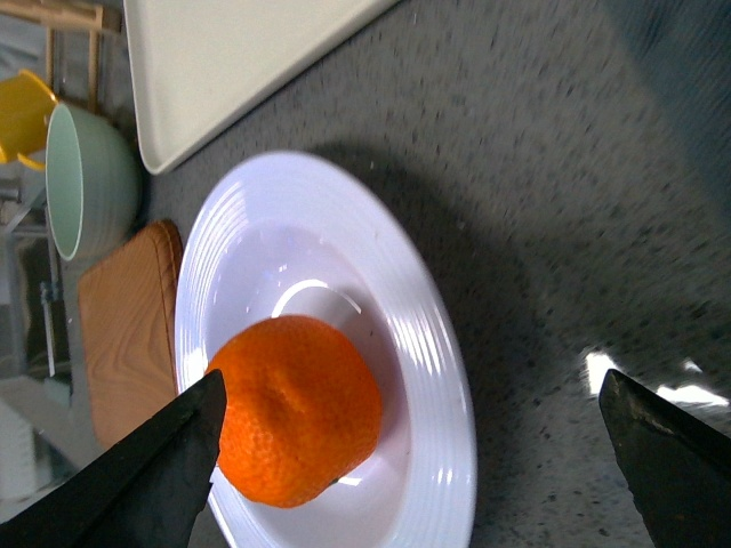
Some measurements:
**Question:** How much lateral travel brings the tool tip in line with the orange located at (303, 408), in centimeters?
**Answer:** left: 3.1 cm

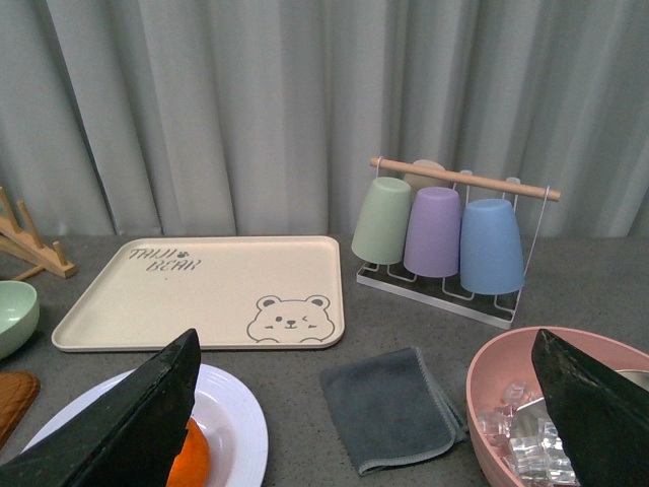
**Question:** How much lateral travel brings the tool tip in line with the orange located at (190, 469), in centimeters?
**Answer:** left: 11.7 cm

